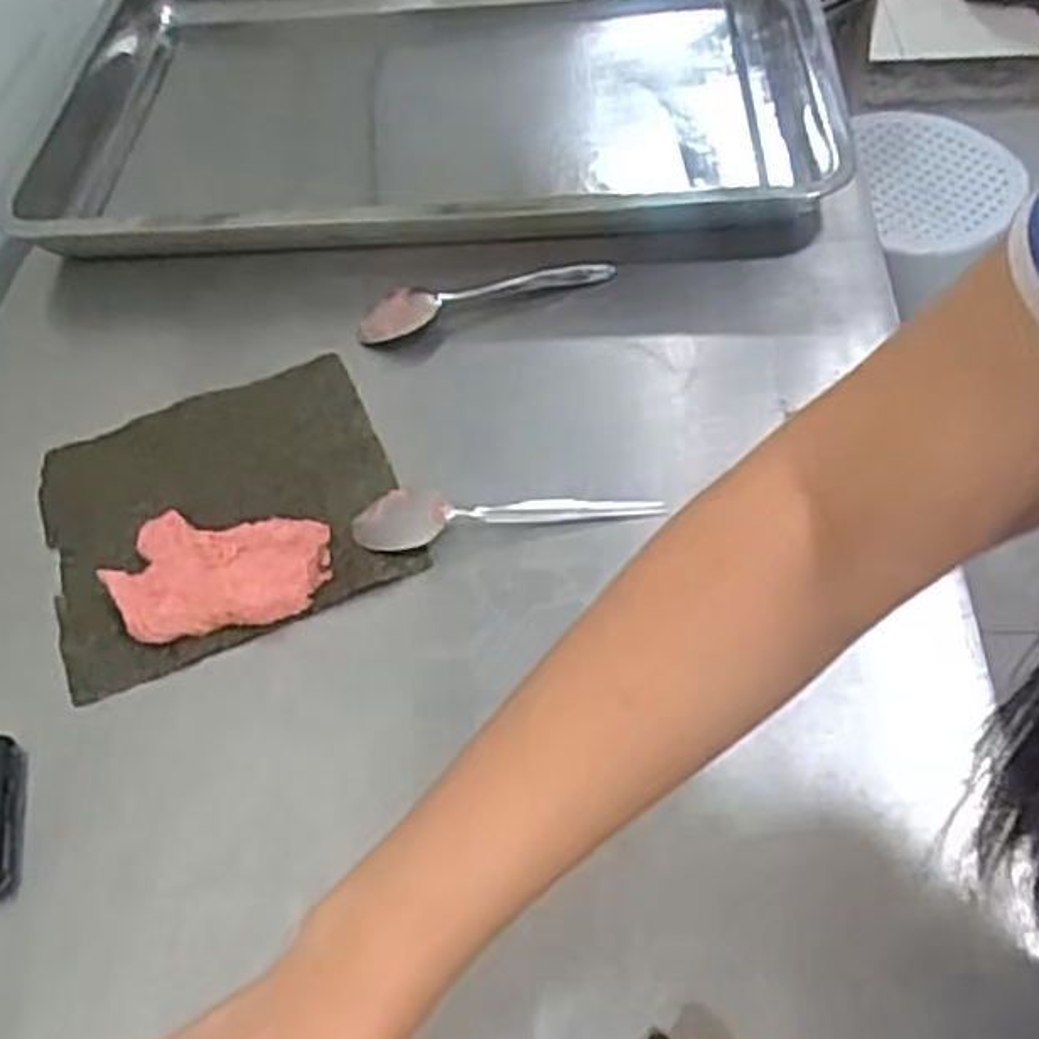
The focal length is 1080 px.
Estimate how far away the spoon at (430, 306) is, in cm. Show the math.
Edge pixels: (357, 338), (608, 263)
Actual size parallel to the image plane: about 17.3 cm
Apparent size = sqrt((608 - 357)^2 + (338 - 263)^2) = 262 px
Depth = focal length * actual size / apparent size = 1080 * 17.3 / 262 = 71.3 cm
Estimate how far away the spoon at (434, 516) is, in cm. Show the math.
Edge pixels: (356, 516), (660, 516)
Actual size parallel to the image plane: about 16.9 cm
Apparent size = 660 - 356 = 304 px
Depth = focal length * actual size / apparent size = 1080 * 16.9 / 304 = 60.0 cm
